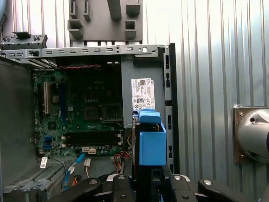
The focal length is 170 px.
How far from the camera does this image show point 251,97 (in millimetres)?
481

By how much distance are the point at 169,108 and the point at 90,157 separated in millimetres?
281

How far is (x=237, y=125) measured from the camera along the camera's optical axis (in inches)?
18.40

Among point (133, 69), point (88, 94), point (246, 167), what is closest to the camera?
point (133, 69)

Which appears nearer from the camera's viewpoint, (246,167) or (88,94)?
(88,94)

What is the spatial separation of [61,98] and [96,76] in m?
0.112

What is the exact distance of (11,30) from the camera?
1.538 ft

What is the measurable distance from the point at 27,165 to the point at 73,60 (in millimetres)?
301

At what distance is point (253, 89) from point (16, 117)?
639 millimetres

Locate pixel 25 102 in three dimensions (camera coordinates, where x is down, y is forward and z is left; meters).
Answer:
(-0.003, 0.419, 0.279)

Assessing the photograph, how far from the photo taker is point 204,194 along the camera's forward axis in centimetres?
10.3

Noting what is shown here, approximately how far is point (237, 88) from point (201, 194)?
467 mm

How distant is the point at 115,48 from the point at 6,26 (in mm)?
390

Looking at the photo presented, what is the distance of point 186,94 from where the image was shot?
1.562 feet

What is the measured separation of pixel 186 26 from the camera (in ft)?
1.569

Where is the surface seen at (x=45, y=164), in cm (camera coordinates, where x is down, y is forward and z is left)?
(14.5, 39.2, 21.3)

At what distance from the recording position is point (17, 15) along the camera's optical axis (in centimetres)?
46.9

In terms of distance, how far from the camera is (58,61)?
309 millimetres

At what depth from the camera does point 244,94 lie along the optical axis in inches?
18.91

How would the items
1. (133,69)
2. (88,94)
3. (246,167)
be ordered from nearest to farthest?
(133,69), (88,94), (246,167)

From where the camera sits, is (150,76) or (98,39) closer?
(150,76)

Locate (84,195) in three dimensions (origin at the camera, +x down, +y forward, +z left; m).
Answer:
(0.053, 0.093, 0.028)

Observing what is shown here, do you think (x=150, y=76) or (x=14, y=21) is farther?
(x=14, y=21)
